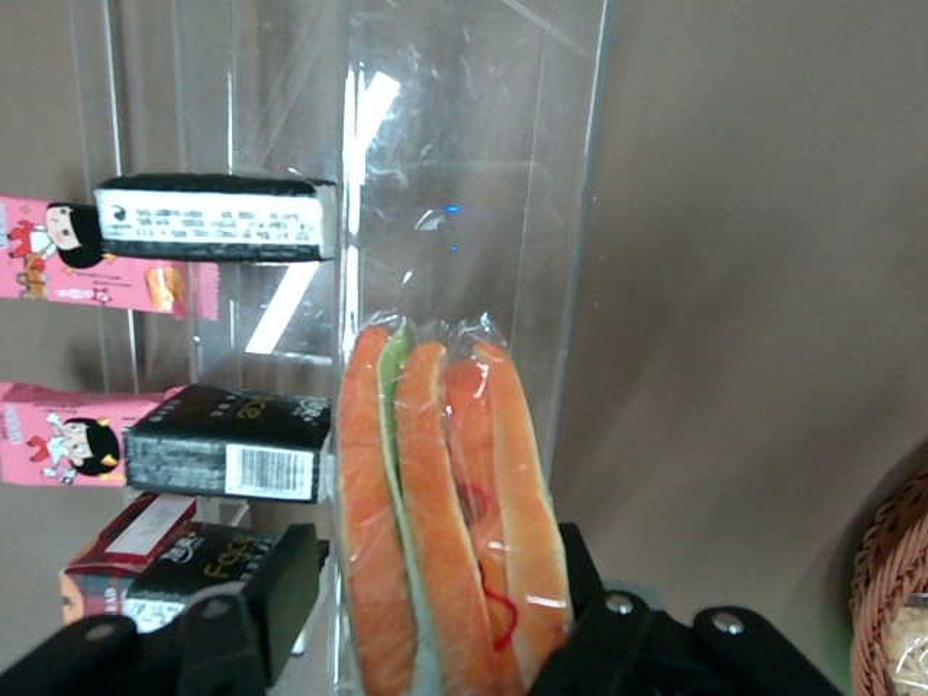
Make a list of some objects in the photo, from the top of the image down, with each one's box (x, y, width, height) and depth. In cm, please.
clear plastic container: [71, 0, 539, 471]; 30.8 cm
black box: [94, 173, 244, 88]; 18.2 cm
pink snack packet: [0, 196, 219, 123]; 26.3 cm
clear plastic food bag: [338, 316, 235, 379]; 11.7 cm
pink snack packet: [0, 381, 177, 105]; 28.9 cm
black box: [125, 384, 206, 119]; 20.5 cm
brown wicker basket: [850, 465, 78, 231]; 31.1 cm
dark red box: [59, 493, 137, 132]; 26.0 cm
black box: [122, 522, 159, 110]; 24.3 cm

